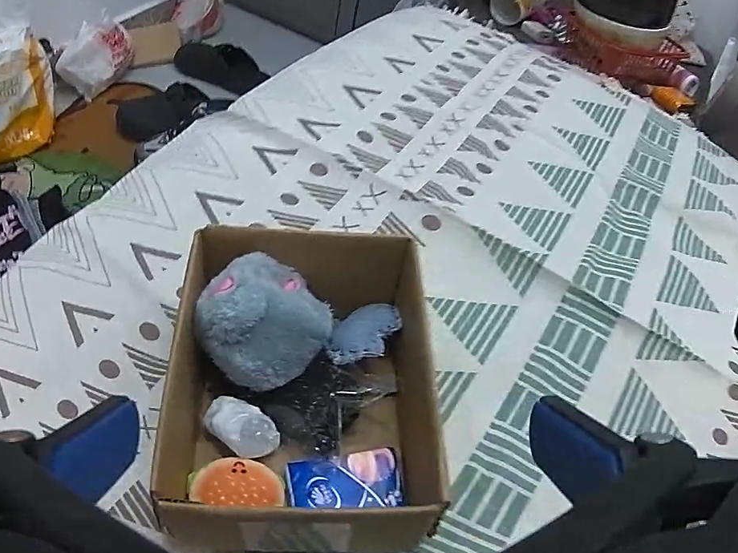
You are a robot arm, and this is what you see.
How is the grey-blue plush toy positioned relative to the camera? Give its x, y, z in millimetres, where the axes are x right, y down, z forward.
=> (-48, 43, 373)
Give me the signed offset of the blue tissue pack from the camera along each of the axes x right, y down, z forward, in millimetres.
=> (5, 145, 367)
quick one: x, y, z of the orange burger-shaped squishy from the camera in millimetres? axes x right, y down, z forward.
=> (-63, 141, 353)
